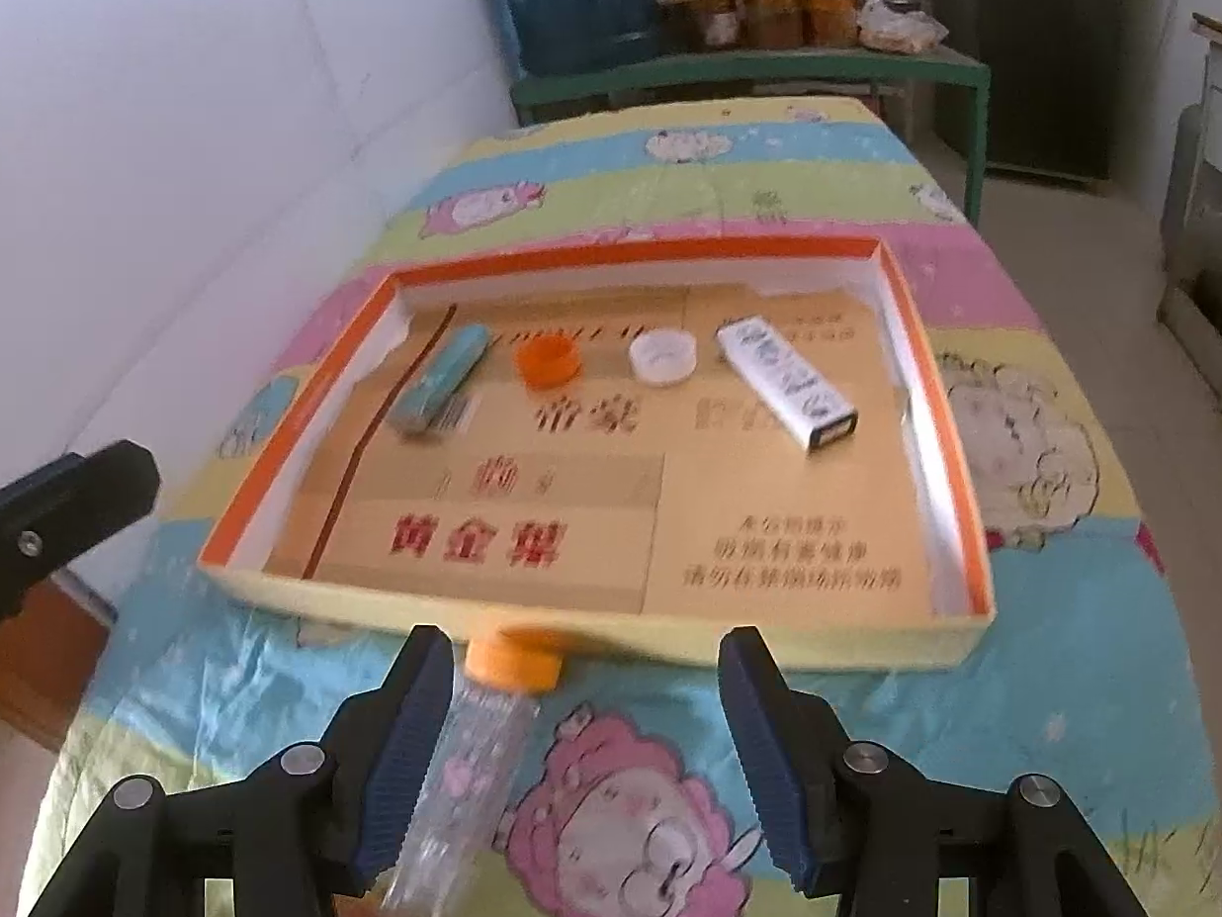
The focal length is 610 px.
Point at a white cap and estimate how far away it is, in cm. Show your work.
Location: (661, 355)
Edge pixels: (628, 357), (697, 357)
Size in pixels = 697 - 628 = 69 px
Real size ~ 3.2 cm
Distance = focal length * real size / size in pixels = 610 * 3.2 / 69 = 28.3 cm
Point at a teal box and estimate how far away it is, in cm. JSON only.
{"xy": [444, 383], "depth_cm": 29.5}
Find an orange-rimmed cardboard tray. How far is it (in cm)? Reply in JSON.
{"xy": [938, 398], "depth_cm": 20.7}
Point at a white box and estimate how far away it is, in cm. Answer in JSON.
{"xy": [787, 383], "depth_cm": 24.8}
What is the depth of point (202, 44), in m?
0.288
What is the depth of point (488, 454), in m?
0.270
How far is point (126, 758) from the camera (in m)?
0.199
